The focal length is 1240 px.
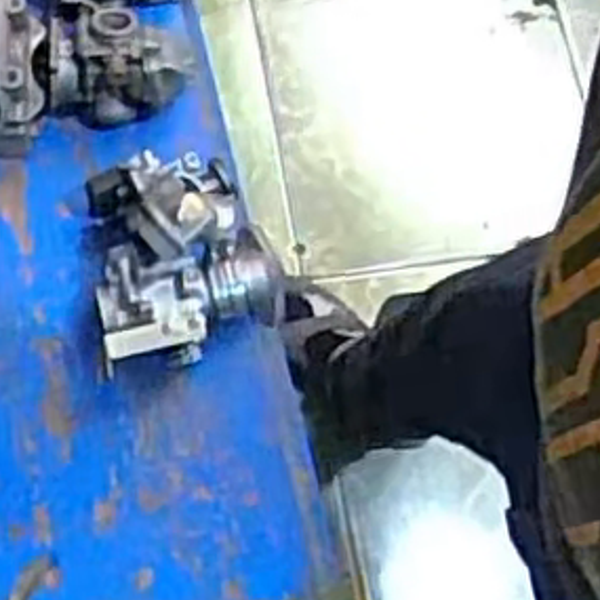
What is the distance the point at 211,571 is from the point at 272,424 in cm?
11.6

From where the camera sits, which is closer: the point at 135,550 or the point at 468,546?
the point at 135,550

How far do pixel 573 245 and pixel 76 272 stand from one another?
0.600m

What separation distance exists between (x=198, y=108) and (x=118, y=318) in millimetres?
188

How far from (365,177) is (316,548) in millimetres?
679

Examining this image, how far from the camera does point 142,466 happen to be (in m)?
0.914

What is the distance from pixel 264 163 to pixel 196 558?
2.293ft

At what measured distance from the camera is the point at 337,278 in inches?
58.04

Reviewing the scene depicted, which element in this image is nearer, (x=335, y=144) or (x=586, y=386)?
(x=586, y=386)

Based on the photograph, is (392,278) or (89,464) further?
(392,278)

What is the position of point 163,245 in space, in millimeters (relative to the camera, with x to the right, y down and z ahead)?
(-98, -39, 883)

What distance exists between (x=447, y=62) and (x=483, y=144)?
0.352 feet

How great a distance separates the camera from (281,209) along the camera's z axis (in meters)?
1.500

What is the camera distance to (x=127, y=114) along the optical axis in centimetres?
96.2

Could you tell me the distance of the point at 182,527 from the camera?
90.1cm

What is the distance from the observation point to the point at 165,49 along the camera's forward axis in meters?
0.938

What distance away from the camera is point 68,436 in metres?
0.915

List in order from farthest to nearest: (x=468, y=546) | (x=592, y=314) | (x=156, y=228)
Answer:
1. (x=468, y=546)
2. (x=156, y=228)
3. (x=592, y=314)

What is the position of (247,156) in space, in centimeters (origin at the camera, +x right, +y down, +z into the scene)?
(-6.4, -17.4, 150.1)

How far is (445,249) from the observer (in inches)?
58.89

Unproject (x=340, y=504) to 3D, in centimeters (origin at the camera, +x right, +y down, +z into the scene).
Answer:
(4.2, 22.4, 140.0)

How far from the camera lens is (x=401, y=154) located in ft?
4.953

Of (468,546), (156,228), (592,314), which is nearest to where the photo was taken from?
(592,314)
